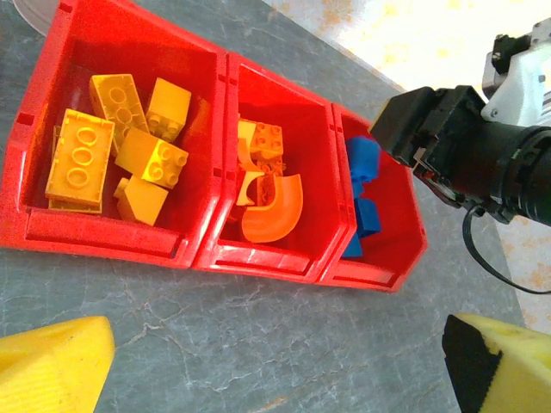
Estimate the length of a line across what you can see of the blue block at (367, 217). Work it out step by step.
Real span ≈ 4.3 cm
Edge pixels: (366, 199), (369, 235)
Span in the image = √((369 − 366)² + (235 − 199)²) = 36 px
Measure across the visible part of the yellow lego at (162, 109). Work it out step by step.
Real span ≈ 3.1 cm
Edge pixels: (149, 105), (186, 117)
Span in the image = √((186 − 149)² + (117 − 105)²) = 39 px
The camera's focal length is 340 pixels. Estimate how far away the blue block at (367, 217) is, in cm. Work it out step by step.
Distance from the camera = focal length × real span ÷ span in the image = 340 × 4.3 ÷ 36 = 40.6 cm
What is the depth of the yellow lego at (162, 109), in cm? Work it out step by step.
Distance from the camera = focal length × real span ÷ span in the image = 340 × 3.1 ÷ 39 = 27.0 cm
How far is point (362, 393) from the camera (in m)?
0.34
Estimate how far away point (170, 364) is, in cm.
24.8
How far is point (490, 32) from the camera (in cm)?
57.1
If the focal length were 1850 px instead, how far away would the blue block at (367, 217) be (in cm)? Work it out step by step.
Distance from the camera = focal length × real span ÷ span in the image = 1850 × 4.3 ÷ 36 = 221.0 cm
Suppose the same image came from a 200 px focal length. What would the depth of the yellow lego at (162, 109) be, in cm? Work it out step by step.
Distance from the camera = focal length × real span ÷ span in the image = 200 × 3.1 ÷ 39 = 15.9 cm
